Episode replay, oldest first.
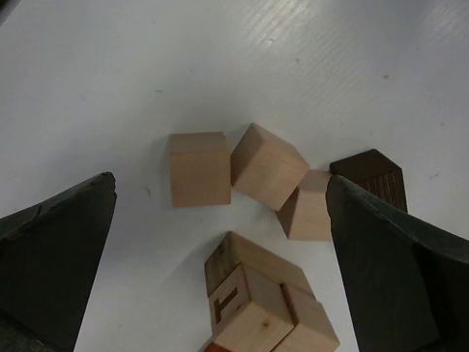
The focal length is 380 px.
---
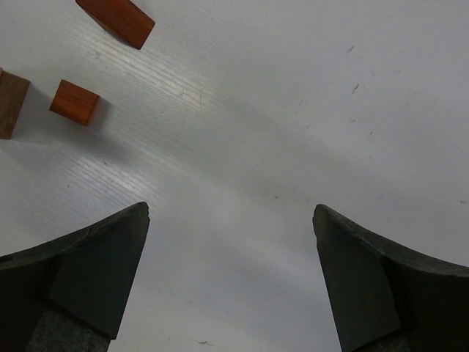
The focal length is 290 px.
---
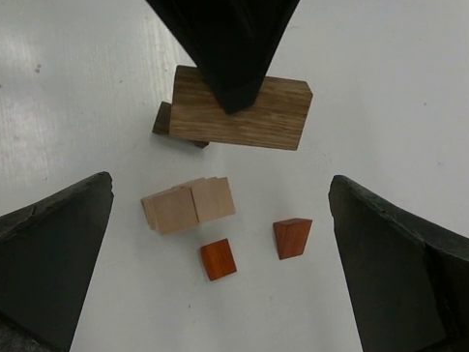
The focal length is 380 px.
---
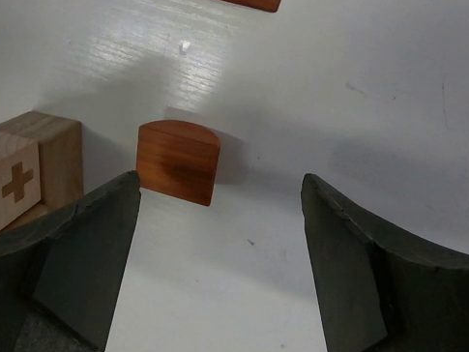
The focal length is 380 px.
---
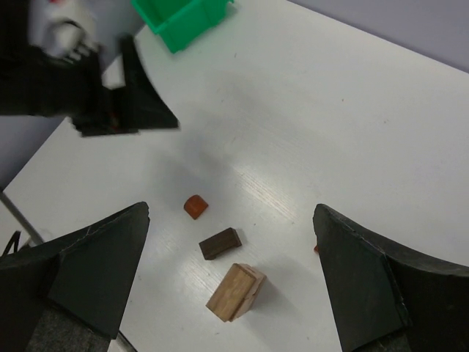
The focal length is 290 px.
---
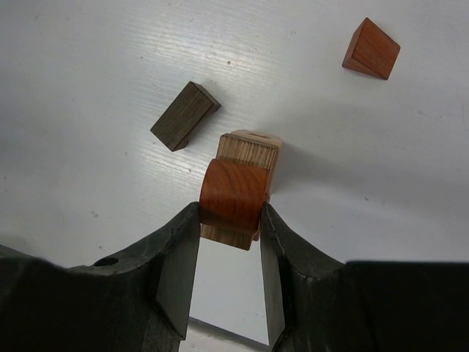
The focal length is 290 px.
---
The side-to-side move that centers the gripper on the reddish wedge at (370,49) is 11 cm right.
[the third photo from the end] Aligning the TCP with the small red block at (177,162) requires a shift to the left.
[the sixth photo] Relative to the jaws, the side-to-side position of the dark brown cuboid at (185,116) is 5 cm left.
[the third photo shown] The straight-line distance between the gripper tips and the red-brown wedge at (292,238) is 28 cm.
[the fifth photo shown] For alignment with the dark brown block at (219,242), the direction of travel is left.
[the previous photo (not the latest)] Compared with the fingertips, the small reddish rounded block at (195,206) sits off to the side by 8 cm left.
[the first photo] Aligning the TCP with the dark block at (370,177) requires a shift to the right.
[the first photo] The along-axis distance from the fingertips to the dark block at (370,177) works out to 3 cm.
